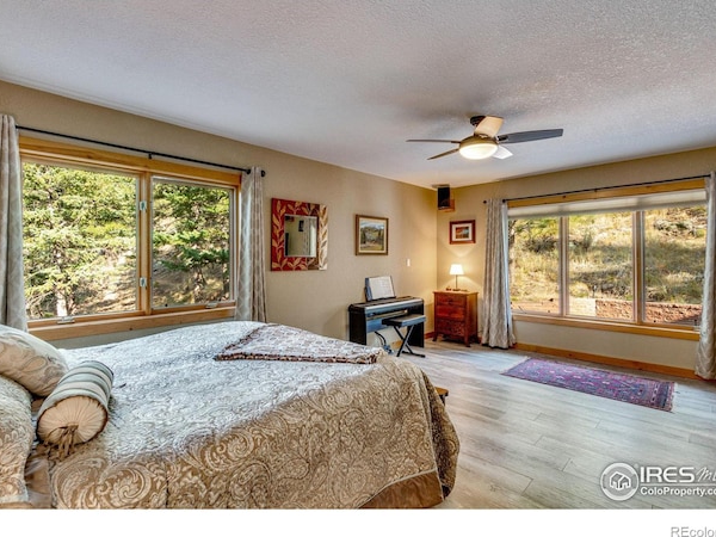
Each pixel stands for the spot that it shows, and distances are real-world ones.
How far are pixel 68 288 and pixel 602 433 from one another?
4.08 metres

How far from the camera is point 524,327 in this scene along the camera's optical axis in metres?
5.06

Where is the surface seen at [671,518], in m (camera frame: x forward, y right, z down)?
(0.92, 0.82, 0.66)

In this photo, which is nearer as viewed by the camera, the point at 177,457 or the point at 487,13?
the point at 177,457

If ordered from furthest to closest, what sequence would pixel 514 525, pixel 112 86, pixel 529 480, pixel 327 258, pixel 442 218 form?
pixel 442 218, pixel 327 258, pixel 112 86, pixel 529 480, pixel 514 525

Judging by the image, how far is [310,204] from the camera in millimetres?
4098

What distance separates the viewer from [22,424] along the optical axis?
40.6 inches

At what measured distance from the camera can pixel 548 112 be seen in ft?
9.23

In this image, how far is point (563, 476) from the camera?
6.82ft

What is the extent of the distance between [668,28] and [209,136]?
334 cm

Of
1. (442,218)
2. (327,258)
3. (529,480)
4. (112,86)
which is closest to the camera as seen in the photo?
(529,480)

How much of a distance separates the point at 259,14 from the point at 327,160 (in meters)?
2.47

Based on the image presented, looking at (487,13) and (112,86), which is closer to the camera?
(487,13)

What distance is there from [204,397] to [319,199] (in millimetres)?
3089

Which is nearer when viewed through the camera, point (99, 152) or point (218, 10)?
point (218, 10)

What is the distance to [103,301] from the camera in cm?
284

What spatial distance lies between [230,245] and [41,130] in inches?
62.3

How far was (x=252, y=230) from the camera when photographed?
345 centimetres

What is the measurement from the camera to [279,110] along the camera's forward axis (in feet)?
9.24

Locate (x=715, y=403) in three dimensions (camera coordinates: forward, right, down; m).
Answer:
(3.10, 3.17, 1.20)

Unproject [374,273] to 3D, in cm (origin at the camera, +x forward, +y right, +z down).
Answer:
(495, 23, 7)

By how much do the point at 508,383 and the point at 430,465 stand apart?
2.24 meters

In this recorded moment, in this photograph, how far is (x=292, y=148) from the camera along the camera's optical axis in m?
3.76
